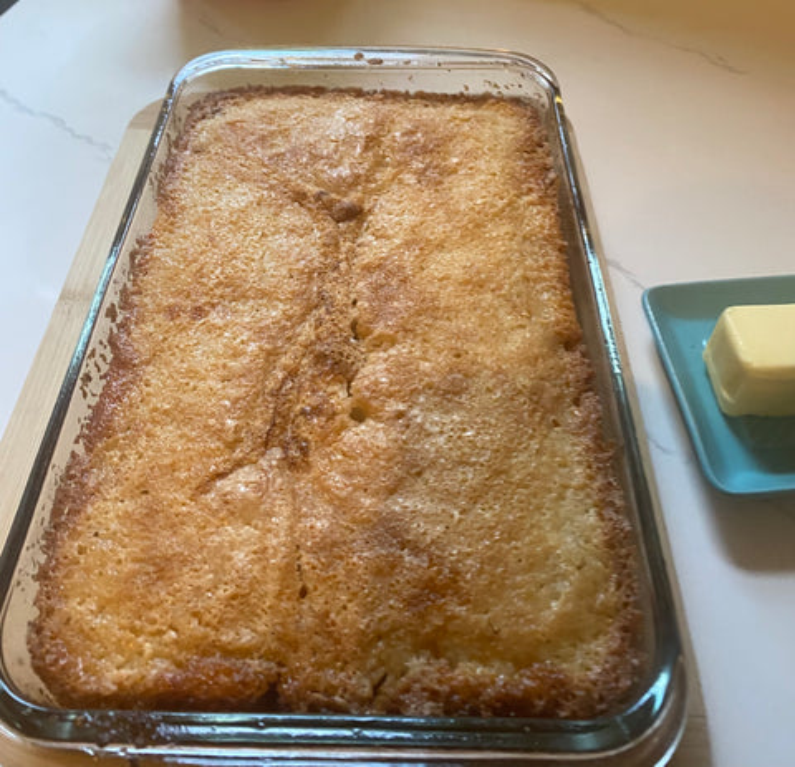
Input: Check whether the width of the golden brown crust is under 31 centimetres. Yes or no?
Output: Yes
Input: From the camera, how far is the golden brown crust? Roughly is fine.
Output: Roughly 46 centimetres
